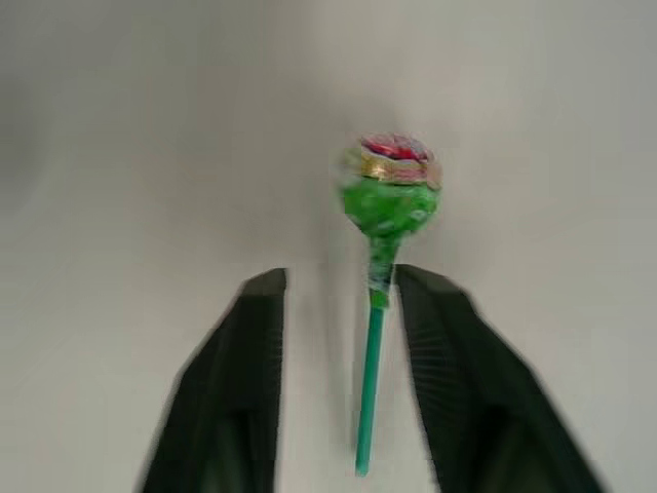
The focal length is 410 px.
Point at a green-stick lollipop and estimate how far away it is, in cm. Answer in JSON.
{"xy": [391, 189], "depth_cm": 9.3}
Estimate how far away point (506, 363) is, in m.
0.067
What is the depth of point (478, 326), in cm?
7.0
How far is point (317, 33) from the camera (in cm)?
11.4
